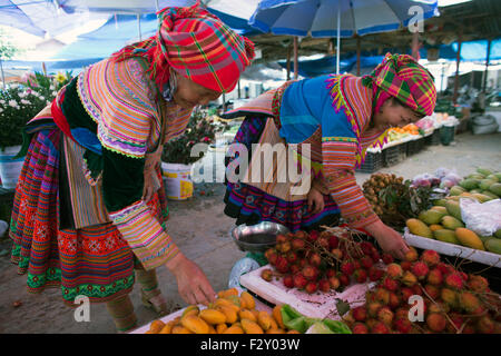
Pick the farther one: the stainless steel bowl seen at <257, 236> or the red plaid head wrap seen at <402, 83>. That's the stainless steel bowl.
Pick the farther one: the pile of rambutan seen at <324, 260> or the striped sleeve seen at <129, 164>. That's the pile of rambutan.
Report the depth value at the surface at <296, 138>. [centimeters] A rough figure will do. I'd say 153 cm.
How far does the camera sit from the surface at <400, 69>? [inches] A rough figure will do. 50 in from the camera.
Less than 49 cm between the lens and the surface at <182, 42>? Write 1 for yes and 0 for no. 0
